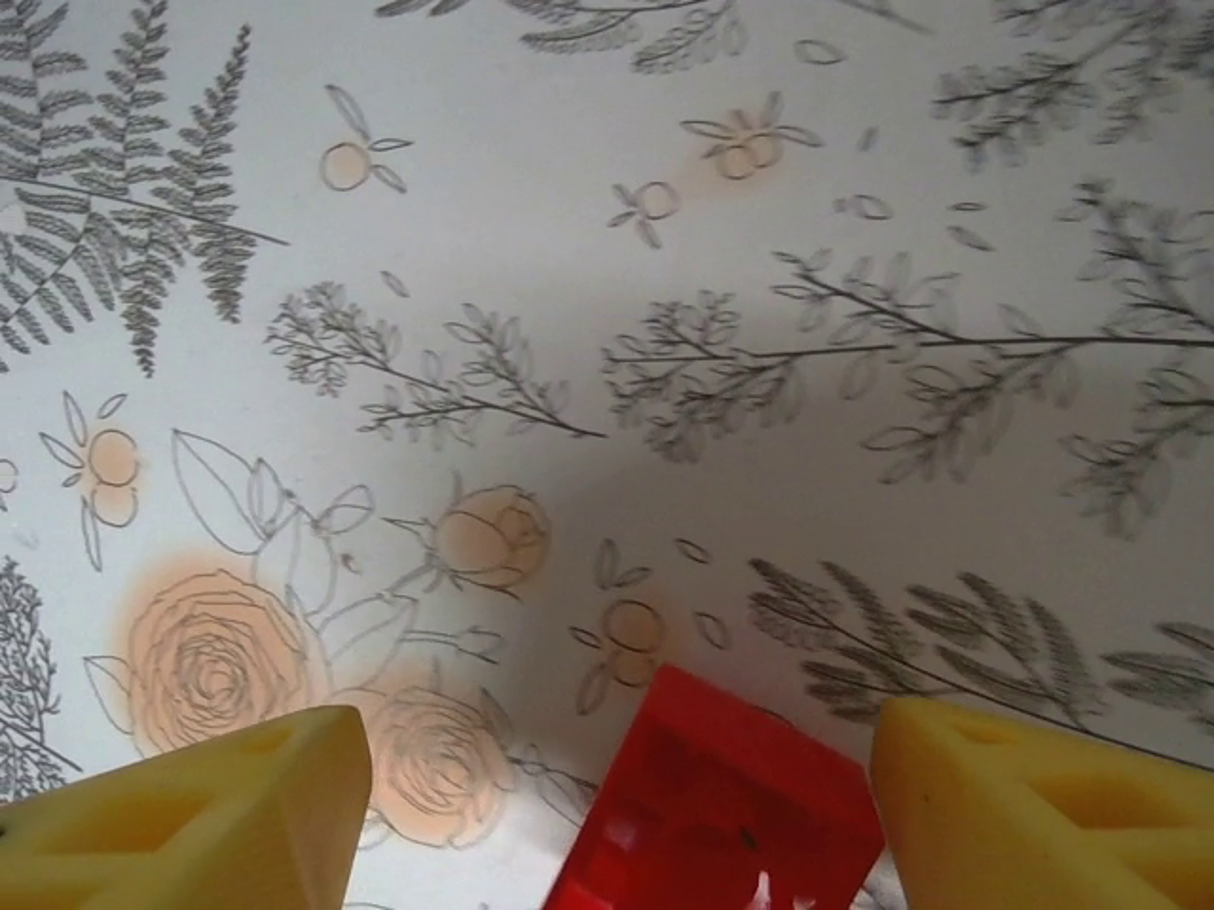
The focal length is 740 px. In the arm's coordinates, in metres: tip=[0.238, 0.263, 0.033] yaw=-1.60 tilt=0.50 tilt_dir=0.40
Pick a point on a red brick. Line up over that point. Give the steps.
Red brick: at (712, 806)
Spot straight below the gripper: (622, 736)
Gap right in the picture ≈ 0.011 m
Gap up in the picture ≈ -0.006 m
Picture right, in the arm's axes = (cos(yaw), sin(yaw)) = (cos(-1.60), sin(-1.60)) = (-0.029, -1.000)
Picture up, in the arm's axes = (-sin(yaw), cos(yaw)) = (1.000, -0.029)
Move = gap right × picture right + gap up × picture up = 0.011 × (-0.029, -1.000) + (-0.006) × (1.000, -0.029) = (-0.006, -0.011) m
New position = tip + move = (0.238, 0.263) + (-0.006, -0.011) = (0.232, 0.252) m
Length of the move = √((-0.006)² + (-0.011)²) = 0.013 m
Lined up to begin with (within 0.02 m)? 0.013 < 0.02, so yes
